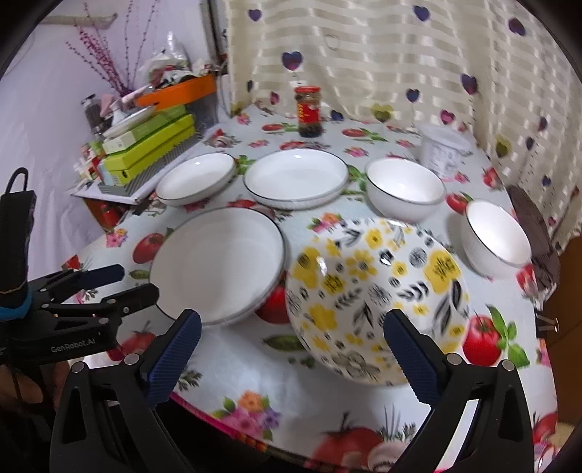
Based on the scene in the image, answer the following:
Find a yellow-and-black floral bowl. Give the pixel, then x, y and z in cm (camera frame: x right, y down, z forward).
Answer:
[375,290], at (9.0, 4.7, 22.4)

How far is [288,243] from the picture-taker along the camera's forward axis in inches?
11.53

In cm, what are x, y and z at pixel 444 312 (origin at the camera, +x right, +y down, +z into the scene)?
(15.1, 6.4, 17.6)

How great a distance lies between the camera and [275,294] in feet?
0.80

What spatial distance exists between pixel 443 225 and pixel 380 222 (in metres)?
0.15

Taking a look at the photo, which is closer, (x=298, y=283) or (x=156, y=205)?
(x=298, y=283)

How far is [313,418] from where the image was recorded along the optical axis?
0.15 metres

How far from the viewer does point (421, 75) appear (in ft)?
1.29

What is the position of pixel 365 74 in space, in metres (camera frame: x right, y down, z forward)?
(0.208, -0.483, 0.461)

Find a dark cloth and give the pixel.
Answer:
(534, 226)

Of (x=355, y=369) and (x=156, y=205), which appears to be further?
(x=156, y=205)

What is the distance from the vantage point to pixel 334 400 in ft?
0.53

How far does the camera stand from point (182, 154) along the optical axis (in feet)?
1.90

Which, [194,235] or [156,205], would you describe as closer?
[194,235]

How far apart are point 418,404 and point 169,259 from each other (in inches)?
13.22

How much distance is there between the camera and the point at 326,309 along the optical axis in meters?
0.21

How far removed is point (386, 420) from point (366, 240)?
191 millimetres

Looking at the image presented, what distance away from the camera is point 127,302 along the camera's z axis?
129 mm

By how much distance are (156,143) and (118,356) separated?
0.53 m
